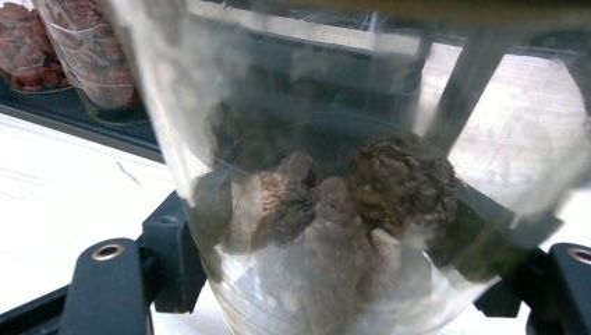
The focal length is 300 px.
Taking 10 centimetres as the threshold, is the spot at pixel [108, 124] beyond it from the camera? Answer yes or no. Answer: Yes.
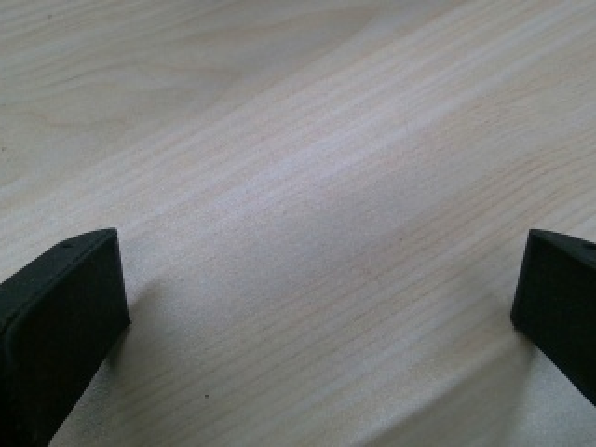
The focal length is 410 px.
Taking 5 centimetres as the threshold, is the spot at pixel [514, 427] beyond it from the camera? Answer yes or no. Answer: Yes.
